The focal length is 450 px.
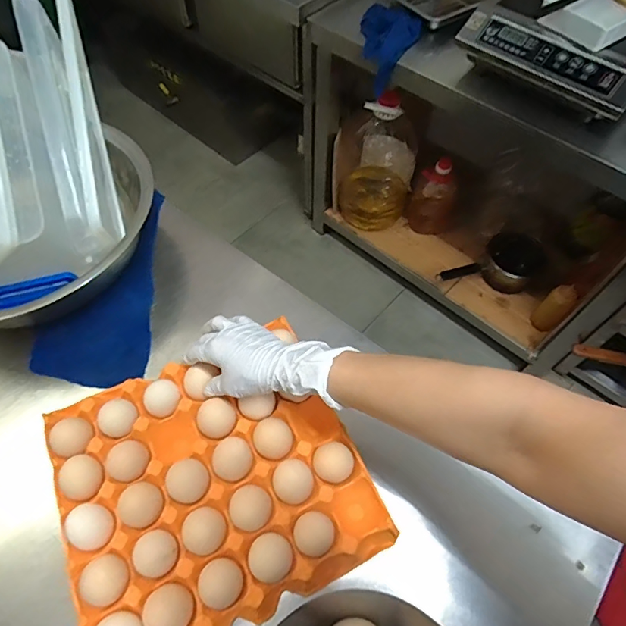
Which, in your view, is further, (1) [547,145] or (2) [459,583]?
(1) [547,145]

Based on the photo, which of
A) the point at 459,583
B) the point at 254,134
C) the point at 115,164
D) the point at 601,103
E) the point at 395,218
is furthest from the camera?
the point at 254,134

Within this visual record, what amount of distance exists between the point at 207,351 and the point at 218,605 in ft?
0.765

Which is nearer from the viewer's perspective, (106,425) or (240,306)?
(106,425)

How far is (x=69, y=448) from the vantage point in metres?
0.479

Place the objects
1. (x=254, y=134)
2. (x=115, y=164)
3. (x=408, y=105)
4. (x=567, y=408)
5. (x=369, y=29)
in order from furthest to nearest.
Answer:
(x=254, y=134), (x=408, y=105), (x=369, y=29), (x=115, y=164), (x=567, y=408)

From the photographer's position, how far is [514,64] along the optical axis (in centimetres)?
85.2

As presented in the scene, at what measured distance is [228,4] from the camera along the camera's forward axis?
47.63 inches

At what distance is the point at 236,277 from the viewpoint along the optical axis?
0.640 meters

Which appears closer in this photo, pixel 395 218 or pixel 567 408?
pixel 567 408

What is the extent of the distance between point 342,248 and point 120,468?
1284mm

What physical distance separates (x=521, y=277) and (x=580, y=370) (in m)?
0.340

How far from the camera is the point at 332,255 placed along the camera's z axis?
1669mm

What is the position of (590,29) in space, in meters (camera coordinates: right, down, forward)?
(0.483, -0.492, 0.786)

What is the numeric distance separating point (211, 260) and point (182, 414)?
0.806 ft

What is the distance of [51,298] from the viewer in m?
0.563

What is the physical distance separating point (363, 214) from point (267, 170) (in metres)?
0.529

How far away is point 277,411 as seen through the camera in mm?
499

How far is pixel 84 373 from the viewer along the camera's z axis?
1.857 ft

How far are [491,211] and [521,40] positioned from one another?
639 mm

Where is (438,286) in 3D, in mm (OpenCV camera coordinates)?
(379, -79, 1367)

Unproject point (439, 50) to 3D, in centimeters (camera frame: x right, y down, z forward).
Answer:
(28.5, -59.3, 102.1)

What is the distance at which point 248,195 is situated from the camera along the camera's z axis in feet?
5.374
